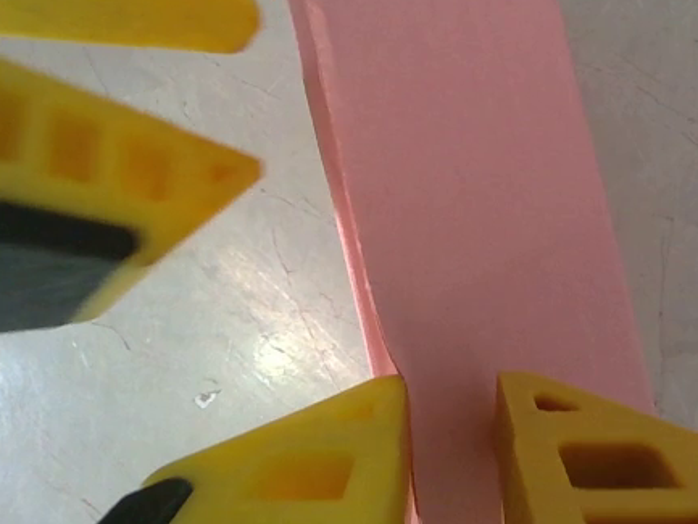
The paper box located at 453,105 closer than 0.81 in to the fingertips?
no
